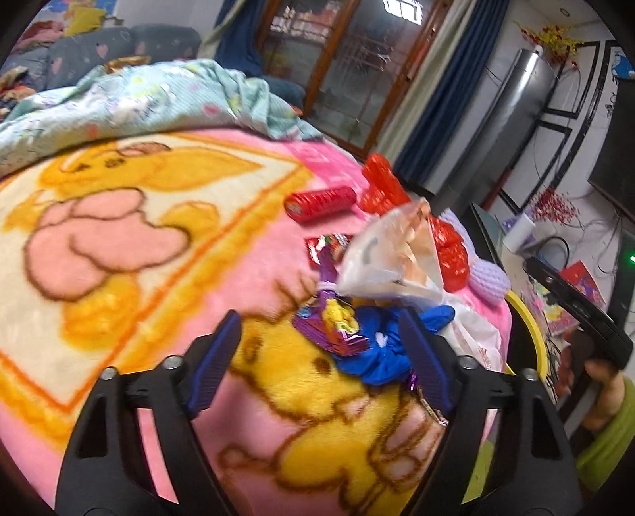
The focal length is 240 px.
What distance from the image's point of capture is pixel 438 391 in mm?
65

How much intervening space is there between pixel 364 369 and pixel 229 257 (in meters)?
0.133

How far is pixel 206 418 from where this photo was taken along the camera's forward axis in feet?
0.332

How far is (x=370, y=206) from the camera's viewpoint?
20.4 centimetres

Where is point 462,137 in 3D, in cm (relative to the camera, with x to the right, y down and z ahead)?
(129.8, -103.0, 172.8)

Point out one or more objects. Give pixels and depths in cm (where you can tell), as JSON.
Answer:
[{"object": "blue wrapper", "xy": [381, 349], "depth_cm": 14.9}, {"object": "clear plastic bag", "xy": [389, 258]}, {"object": "pink cartoon blanket", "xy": [138, 238], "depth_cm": 16.5}, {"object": "purple snack wrapper", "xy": [331, 333], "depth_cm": 14.3}, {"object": "crumpled light-blue quilt", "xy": [130, 99]}]

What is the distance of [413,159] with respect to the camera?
1902 mm

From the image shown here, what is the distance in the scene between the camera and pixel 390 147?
6.459 feet

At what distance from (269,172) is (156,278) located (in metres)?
0.216

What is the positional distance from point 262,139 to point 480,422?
45.4cm

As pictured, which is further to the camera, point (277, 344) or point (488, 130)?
point (488, 130)

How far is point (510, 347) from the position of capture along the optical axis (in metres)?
0.433

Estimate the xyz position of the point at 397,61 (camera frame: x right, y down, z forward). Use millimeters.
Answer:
(768, -1843, 1725)

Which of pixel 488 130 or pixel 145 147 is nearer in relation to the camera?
pixel 145 147

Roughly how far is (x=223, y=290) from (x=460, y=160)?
205.5 cm

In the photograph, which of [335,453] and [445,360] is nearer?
[445,360]

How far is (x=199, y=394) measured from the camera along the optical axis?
62mm

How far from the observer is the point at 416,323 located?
9.7 cm
